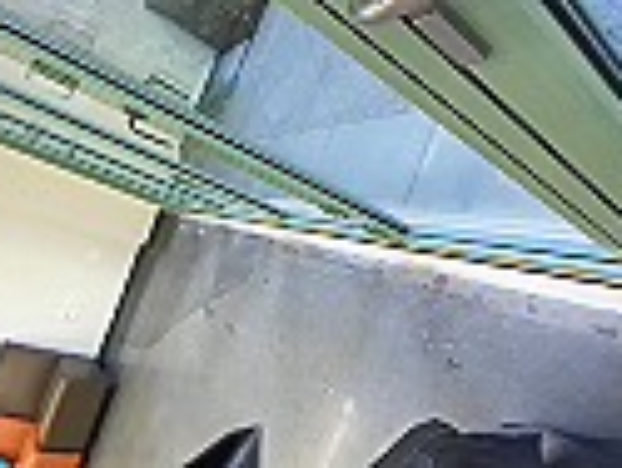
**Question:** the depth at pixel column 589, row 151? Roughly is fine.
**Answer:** Roughly 55 centimeters.

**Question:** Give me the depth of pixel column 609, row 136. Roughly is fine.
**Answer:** Close to 51 centimeters.

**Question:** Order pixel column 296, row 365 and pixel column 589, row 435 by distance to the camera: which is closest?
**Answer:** Pixel column 589, row 435.

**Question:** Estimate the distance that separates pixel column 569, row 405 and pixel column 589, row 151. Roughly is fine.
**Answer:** Just about 80 centimeters.

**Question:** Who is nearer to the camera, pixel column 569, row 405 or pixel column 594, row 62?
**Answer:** Pixel column 594, row 62 is closer.

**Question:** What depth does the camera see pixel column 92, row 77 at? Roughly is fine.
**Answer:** It's 108 centimeters away.

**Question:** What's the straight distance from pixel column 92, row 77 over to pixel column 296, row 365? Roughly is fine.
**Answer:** Looks like 140 centimeters.

